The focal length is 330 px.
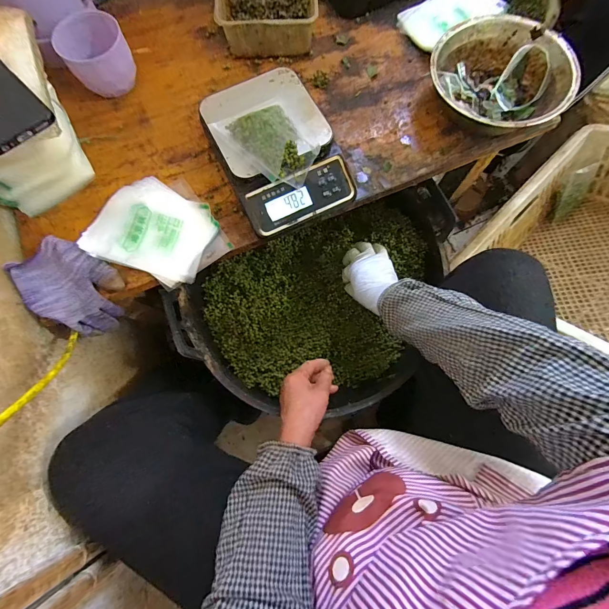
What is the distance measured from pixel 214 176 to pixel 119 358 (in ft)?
1.159

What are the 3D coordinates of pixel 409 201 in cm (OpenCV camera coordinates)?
(19.1, -18.8, 59.7)

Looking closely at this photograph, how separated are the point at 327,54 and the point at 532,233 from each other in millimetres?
566

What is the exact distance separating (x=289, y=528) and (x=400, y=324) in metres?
0.267

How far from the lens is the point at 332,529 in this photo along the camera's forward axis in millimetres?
338

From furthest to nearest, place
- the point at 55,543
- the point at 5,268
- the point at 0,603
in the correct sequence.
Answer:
the point at 5,268 → the point at 55,543 → the point at 0,603

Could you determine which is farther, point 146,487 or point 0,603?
point 146,487

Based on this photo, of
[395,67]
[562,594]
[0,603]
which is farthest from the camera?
[395,67]

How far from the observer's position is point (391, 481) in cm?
36.4

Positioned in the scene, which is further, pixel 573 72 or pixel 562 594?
pixel 573 72

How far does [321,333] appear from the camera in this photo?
613mm

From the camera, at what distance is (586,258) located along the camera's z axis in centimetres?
68.9

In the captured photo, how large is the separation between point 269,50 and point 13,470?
0.641 meters

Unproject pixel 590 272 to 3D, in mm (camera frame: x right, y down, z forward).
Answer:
(581, -65, 668)

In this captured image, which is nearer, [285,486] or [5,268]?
[285,486]

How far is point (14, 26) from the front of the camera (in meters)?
0.403

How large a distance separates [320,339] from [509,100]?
18.47 inches

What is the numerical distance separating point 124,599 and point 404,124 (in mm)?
723

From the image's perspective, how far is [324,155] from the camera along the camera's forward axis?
17.42 inches

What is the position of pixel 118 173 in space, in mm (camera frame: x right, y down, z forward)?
(-274, -193, 483)

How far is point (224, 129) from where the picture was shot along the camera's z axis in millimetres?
427

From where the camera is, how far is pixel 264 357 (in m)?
0.579

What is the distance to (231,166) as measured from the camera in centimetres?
42.3
